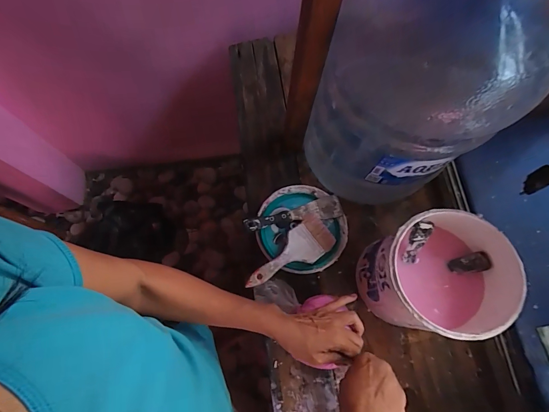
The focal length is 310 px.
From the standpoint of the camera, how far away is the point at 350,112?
0.454m

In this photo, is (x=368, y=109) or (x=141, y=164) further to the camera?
(x=141, y=164)

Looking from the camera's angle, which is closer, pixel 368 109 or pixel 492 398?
pixel 368 109

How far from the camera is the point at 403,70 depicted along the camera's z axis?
38.0 cm

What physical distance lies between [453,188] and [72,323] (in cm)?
68.6

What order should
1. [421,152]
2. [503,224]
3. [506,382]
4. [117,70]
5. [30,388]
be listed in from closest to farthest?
[30,388] → [421,152] → [506,382] → [503,224] → [117,70]

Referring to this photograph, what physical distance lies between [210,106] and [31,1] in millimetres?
633

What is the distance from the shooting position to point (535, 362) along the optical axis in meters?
0.564

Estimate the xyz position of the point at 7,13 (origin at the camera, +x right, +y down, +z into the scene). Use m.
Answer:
(-0.668, -0.481, 0.715)

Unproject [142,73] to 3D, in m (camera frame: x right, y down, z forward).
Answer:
(-0.452, -0.453, 1.026)

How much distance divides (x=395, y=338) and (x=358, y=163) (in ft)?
1.129

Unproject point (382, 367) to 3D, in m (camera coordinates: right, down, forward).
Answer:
(0.134, 0.204, 0.413)

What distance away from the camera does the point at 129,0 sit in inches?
28.96

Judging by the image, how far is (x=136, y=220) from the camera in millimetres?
1257

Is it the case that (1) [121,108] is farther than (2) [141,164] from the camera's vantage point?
No

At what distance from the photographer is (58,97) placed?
39.69 inches

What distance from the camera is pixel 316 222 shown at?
63.3 cm

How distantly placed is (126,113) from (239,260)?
0.756m

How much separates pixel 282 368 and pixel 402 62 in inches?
20.83

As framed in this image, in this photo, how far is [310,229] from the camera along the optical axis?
628mm

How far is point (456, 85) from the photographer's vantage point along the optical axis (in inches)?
14.13

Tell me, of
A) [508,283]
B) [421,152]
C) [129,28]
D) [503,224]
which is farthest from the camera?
[129,28]

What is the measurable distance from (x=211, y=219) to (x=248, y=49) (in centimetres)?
80.3
